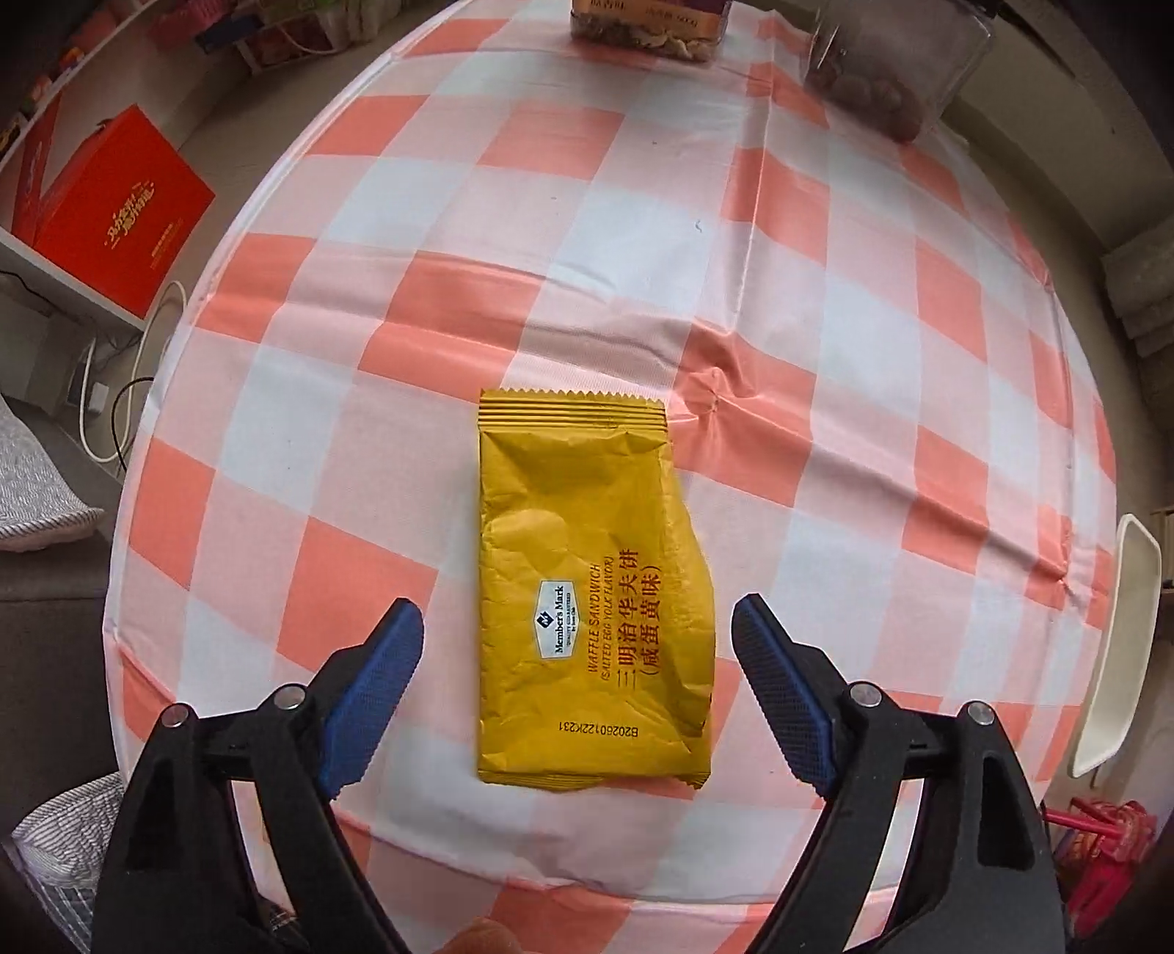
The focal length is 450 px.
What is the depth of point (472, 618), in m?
0.14
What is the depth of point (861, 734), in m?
0.06
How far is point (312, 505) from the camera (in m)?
0.14
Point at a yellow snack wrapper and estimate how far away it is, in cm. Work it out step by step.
Location: (587, 587)
Edges: (478, 590), (713, 591)
Apparent size = sqrt((713 - 478)^2 + (591 - 590)^2) = 235 px
Physical size ≈ 6.9 cm
Distance = focal length * physical size / apparent size = 450 * 6.9 / 235 = 13.2 cm
